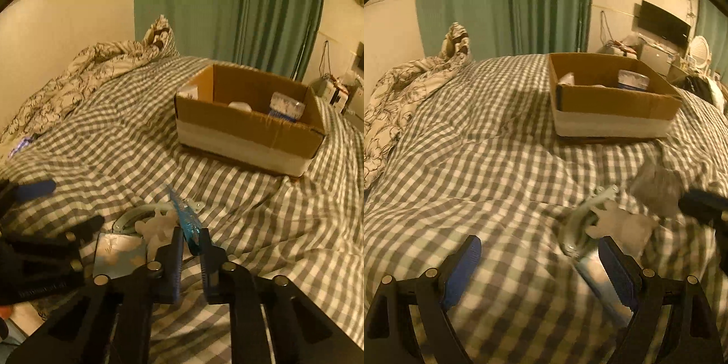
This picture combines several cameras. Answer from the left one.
Q1. For the metal clamp at pixel (x=132, y=217) and the point at (x=217, y=262), which is farther from the camera?
A1. the metal clamp at pixel (x=132, y=217)

Q2. Identify the one closer to the camera: the white plush toy at pixel (x=160, y=228) or the blue-labelled jar at pixel (x=286, y=107).
A2. the white plush toy

Q3. How far from the camera would you say the flat tissue packet at pixel (x=119, y=254) is?
A3. about 151 mm

Q4. depth of the point at (x=204, y=239)
A4. about 105 mm

